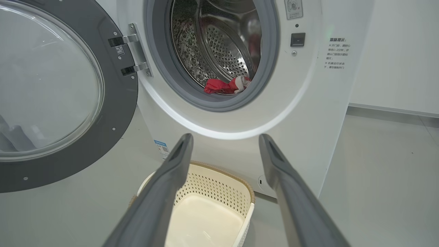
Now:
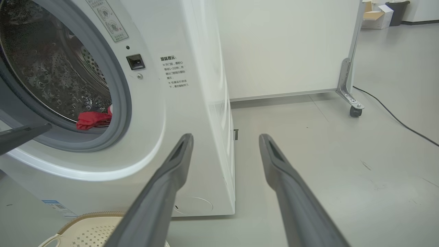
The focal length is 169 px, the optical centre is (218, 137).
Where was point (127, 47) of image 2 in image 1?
[296, 25]
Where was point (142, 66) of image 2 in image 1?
[302, 44]
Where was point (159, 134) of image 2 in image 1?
[281, 110]
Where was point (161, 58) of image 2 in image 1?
[330, 39]
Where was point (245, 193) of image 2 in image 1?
[323, 194]
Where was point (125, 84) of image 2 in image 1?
[276, 58]
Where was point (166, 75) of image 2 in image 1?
[327, 55]
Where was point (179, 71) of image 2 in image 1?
[342, 54]
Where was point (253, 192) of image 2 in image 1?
[332, 197]
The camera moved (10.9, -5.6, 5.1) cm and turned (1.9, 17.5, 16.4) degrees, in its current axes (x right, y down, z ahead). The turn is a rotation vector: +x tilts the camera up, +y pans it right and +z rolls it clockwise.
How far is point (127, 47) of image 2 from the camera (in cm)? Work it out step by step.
Same point in image 1: (296, 25)
Lens distortion: small
Without the rotation = (296, 25) rotated by (-1.9, -17.5, -16.4) degrees = (209, 30)
Disparity in x = 209 - 127 = 82 px
Pixels from centre = 209 - 218 = -9 px
Depth = (focal length * move right - pixels from centre * move ahead) / disparity = (169 * 10.9 - (-9) * 5.1) / 82 = (1842.1 - (-45.9)) / 82 = 1888 / 82 = 23.0 cm
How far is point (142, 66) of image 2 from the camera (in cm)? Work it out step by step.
Same point in image 1: (302, 44)
Lens distortion: small
Without the rotation = (302, 44) rotated by (-1.9, -17.5, -16.4) degrees = (219, 46)
Disparity in x = 219 - 142 = 77 px
Pixels from centre = 219 - 218 = 1 px
Depth = (focal length * move right - pixels from centre * move ahead) / disparity = (169 * 10.9 - 1 * 5.1) / 77 = (1842.1 - 5.1) / 77 = 1837 / 77 = 23.9 cm
